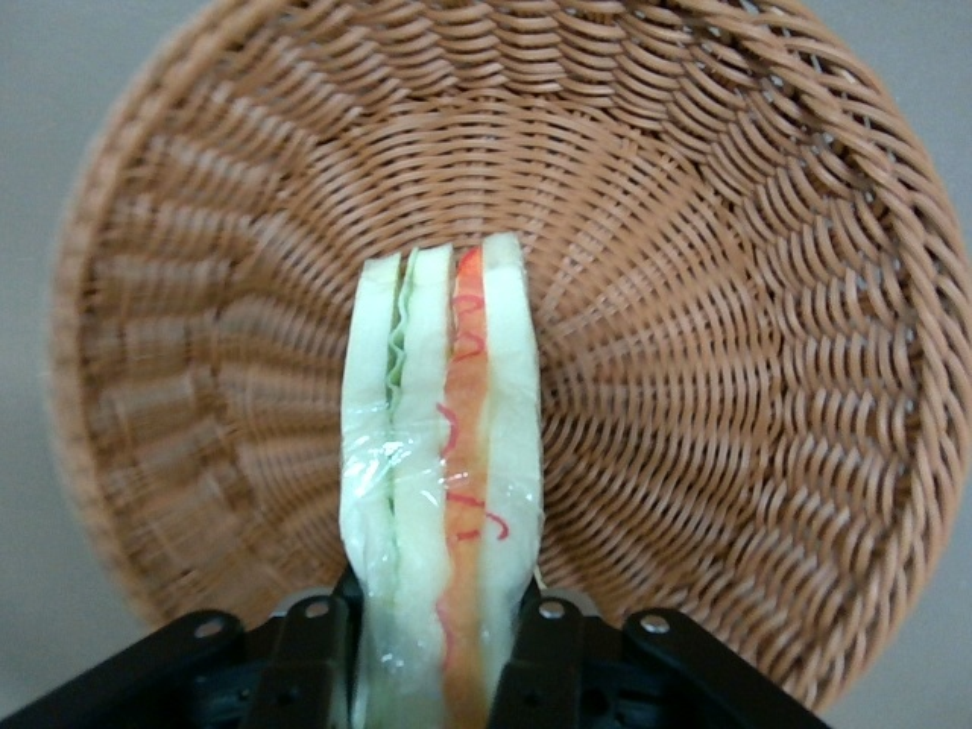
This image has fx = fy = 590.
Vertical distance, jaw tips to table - 82 millimeters
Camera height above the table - 232 millimeters
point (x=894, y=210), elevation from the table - 57 millimeters
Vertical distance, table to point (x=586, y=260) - 16 millimeters
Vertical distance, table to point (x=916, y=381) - 52 millimeters
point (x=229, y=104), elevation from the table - 41 millimeters
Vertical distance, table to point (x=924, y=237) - 57 millimeters
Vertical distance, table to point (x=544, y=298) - 16 millimeters
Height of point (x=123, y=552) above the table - 51 millimeters
